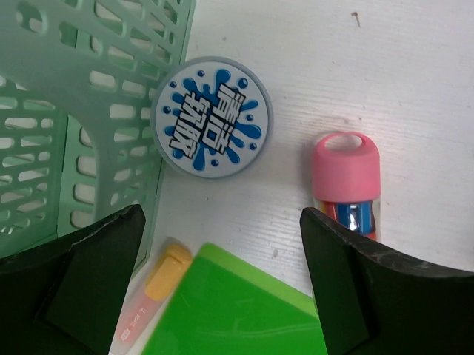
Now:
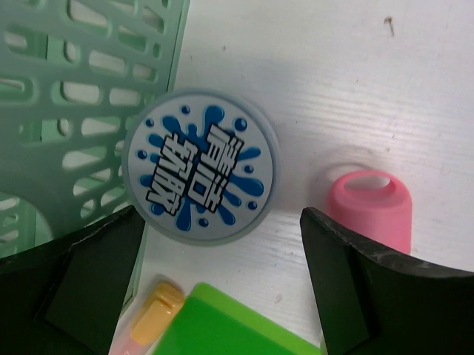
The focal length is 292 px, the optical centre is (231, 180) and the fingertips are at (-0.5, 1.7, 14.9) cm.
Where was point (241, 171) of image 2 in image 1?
[243, 119]
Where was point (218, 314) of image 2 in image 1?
[222, 271]
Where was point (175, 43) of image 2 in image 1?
[184, 33]
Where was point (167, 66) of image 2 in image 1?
[178, 53]
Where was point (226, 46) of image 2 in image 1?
[226, 37]
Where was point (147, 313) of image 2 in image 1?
[160, 271]
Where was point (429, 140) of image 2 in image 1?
[392, 109]
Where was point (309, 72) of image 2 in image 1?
[294, 56]
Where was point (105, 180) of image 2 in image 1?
[133, 138]
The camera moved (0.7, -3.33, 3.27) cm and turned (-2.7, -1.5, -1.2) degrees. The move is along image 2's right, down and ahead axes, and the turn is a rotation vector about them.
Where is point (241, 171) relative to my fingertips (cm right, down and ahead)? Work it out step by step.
In image 1: (243, 119)
Lens distortion: small
With the camera's turn undone = (243, 119) rotated by (2.7, 1.5, 1.2) degrees = (252, 105)
Disparity in y = 105 - 171 = -66 px
Pixels from centre = 105 - 180 = -75 px
Depth = (focal length * move down - pixels from centre * move ahead) / disparity = (292 * (-3.33) - (-75) * 3.27) / (-66) = (-972.36 - (-245.25)) / (-66) = -727.11 / (-66) = 11.0 cm
Right of the camera = (x - centre x) * depth / focal length = (241 - 231) * 11.0 / 292 = 0.4 cm
Down from the camera = (y - centre y) * depth / focal length = (171 - 180) * 11.0 / 292 = -0.3 cm
Offset = (right, down, depth) - fingertips = (0.4, -0.3, 11.0) - (-0.5, 1.7, 14.9) = (0.9, -2.0, -3.9) cm
Between the fingers? no
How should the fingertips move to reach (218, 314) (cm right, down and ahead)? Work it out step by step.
In image 1: (222, 271)
Lens distortion: small
With the camera's turn undone = (222, 271) rotated by (2.7, 1.5, 1.2) degrees = (228, 256)
Disparity in y = 256 - 314 = -58 px
Pixels from centre = 256 - 180 = 76 px
Depth = (focal length * move down - pixels from centre * move ahead) / disparity = (292 * (-3.33) - 76 * 3.27) / (-58) = (-972.36 - 248.52) / (-58) = -1220.88 / (-58) = 21.0 cm
Right of the camera ≈ -1.0 cm
Down from the camera ≈ 9.8 cm
Offset = (right, down, depth) - fingertips = (-1.0, 9.8, 21.0) - (-0.5, 1.7, 14.9) = (-0.5, 8.1, 6.1) cm
Between the fingers? no
